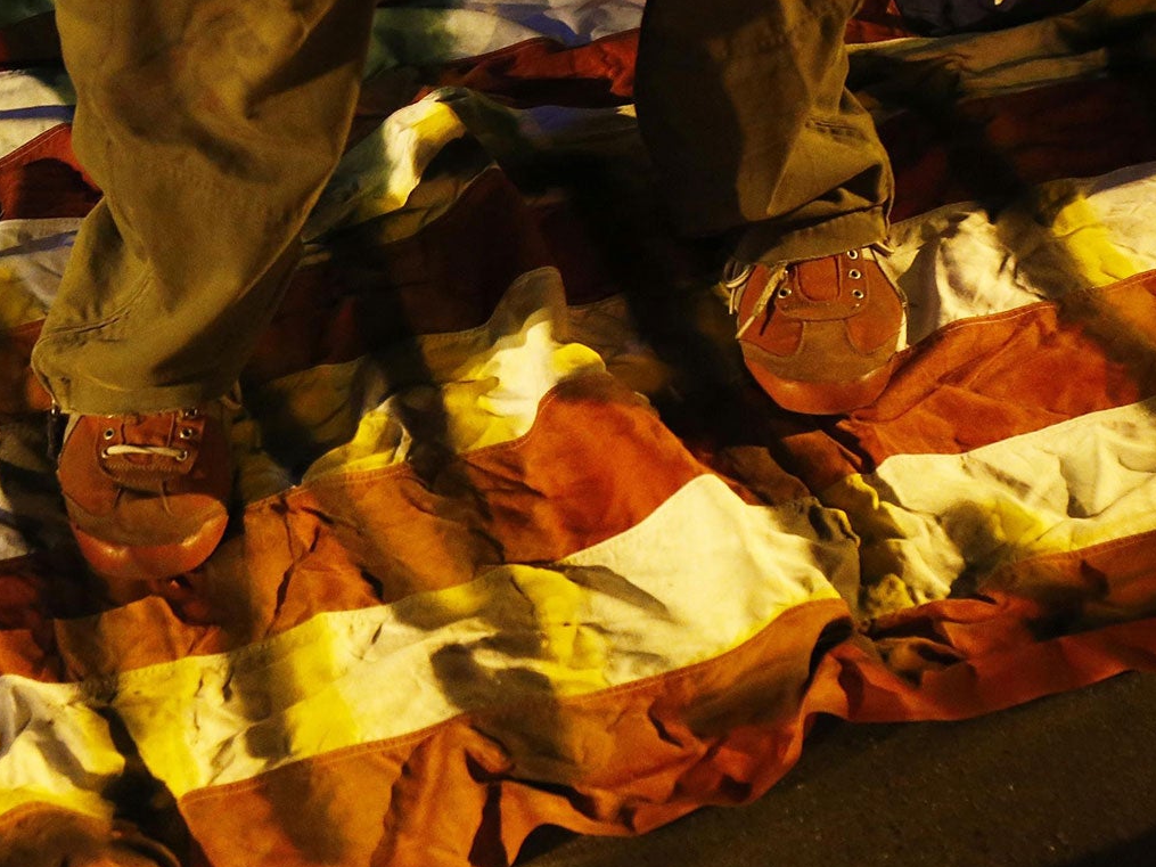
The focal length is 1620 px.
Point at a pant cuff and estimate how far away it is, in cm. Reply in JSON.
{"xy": [123, 394], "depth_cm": 93.3}
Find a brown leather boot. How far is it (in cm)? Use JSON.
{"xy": [820, 329], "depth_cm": 99.6}
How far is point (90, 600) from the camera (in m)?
0.976
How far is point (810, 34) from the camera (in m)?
0.886
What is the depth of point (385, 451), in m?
1.018
